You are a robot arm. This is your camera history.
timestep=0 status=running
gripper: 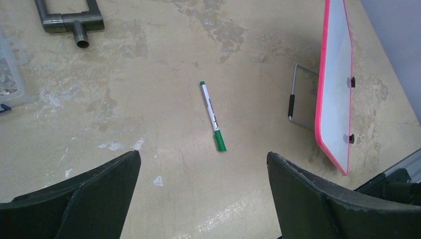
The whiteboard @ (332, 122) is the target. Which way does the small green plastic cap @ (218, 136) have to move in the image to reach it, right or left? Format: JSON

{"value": "right"}

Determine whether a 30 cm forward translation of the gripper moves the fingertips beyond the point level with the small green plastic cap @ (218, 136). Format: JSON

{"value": true}

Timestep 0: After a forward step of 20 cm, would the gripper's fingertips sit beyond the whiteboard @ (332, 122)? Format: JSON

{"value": true}

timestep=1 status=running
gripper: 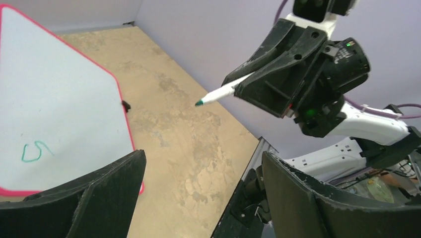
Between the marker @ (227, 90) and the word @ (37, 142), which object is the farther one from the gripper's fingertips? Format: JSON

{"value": "word"}

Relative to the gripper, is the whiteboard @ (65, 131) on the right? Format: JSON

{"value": false}

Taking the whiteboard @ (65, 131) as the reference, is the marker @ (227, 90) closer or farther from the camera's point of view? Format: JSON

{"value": "closer"}

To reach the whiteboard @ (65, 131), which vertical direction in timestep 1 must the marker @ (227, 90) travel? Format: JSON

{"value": "down"}

